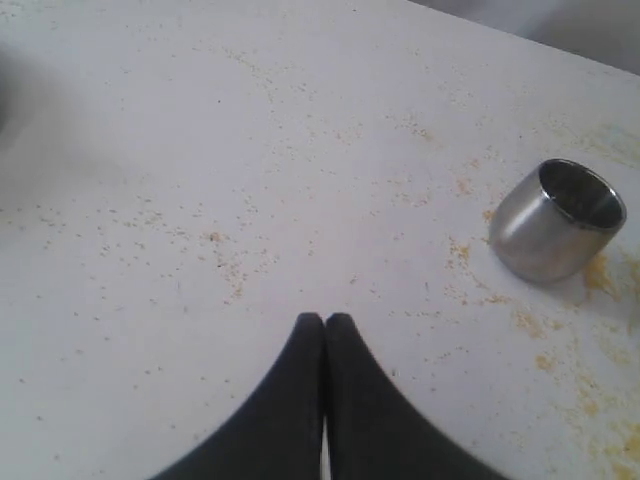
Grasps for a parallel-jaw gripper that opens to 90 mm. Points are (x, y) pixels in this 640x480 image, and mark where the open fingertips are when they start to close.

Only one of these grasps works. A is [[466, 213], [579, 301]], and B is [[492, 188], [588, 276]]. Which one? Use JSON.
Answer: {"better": "B", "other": "misses"}

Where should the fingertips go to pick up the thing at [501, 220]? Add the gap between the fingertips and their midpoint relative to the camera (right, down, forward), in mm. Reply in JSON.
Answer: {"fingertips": [[504, 181], [609, 260]], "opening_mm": 90, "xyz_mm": [174, 1, 365]}

